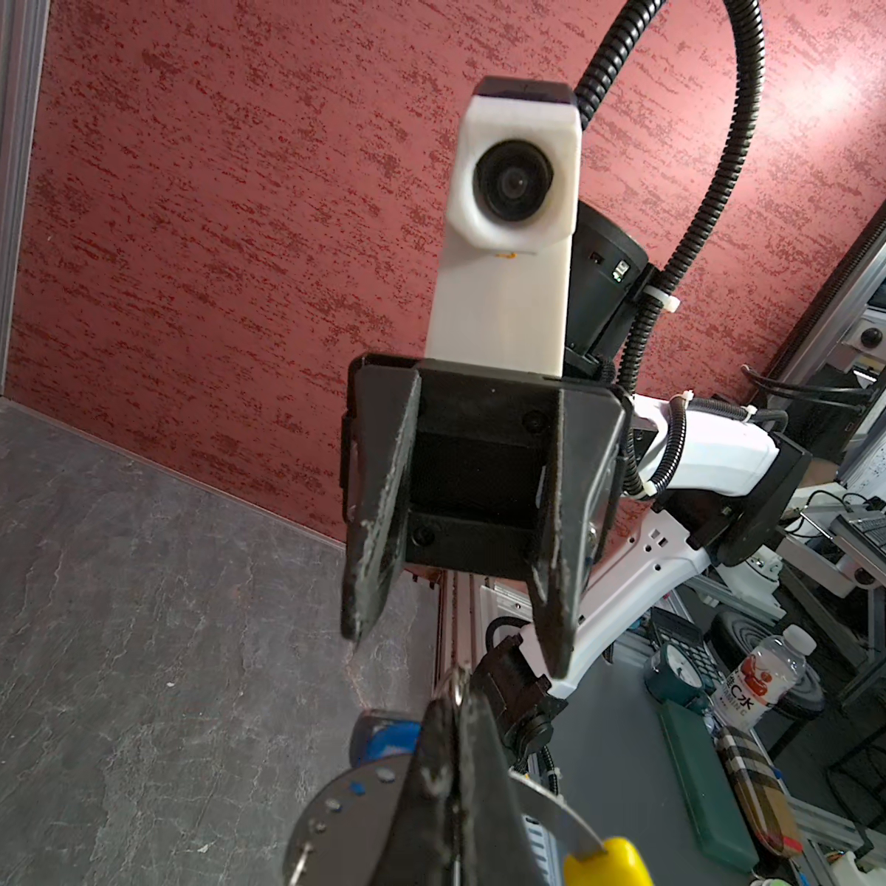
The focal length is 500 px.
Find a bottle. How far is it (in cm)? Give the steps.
Location: (753, 687)
Opposite edges: (720, 720), (807, 633)
Size in the image = sqrt((807 - 720)**2 + (720 - 633)**2) = 123 px
True size ~ 18.2 cm
Depth = focal length * true size / size in the image = 500 * 18.2 / 123 = 74.0 cm
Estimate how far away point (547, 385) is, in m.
0.164
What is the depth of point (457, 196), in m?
0.133
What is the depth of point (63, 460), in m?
0.631
